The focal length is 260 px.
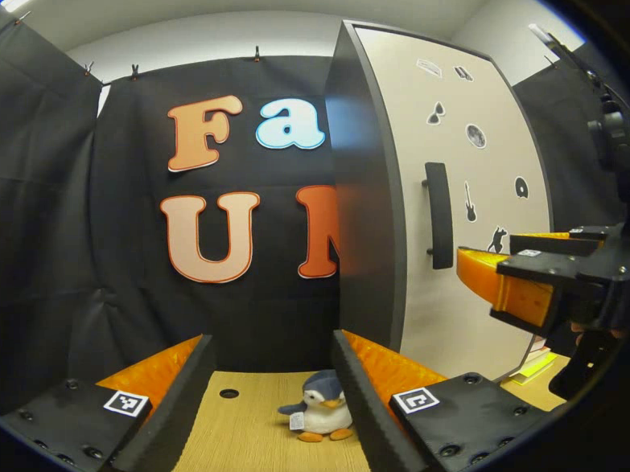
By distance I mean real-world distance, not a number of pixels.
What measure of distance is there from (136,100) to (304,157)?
0.76 metres

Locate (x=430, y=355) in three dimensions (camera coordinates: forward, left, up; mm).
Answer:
(327, -186, -207)

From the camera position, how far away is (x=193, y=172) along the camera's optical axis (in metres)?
0.77

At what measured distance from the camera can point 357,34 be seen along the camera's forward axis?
33.6 centimetres

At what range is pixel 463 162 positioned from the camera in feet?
1.08

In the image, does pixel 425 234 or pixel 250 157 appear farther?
pixel 250 157

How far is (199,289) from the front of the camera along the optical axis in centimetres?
74.6

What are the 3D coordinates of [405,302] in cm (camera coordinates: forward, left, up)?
(32.7, -12.6, -10.3)

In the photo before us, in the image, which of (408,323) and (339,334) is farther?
(408,323)

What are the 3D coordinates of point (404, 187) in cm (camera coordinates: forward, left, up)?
(32.6, -12.2, 7.1)

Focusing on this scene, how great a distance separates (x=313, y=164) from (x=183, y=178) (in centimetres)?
44.3

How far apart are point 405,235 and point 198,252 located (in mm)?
644

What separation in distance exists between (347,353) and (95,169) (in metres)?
1.03

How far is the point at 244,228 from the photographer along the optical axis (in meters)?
0.77

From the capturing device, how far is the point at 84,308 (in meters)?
0.54

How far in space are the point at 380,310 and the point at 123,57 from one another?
4.992ft

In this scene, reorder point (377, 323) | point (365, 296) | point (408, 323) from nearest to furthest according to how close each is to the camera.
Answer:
point (408, 323), point (377, 323), point (365, 296)

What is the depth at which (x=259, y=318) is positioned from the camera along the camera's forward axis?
757mm

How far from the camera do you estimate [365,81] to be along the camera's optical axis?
0.34m

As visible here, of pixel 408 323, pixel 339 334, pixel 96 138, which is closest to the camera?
pixel 339 334

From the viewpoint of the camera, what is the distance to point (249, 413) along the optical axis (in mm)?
506

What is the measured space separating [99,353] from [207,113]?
1.06m

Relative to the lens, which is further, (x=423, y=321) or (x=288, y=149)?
(x=288, y=149)
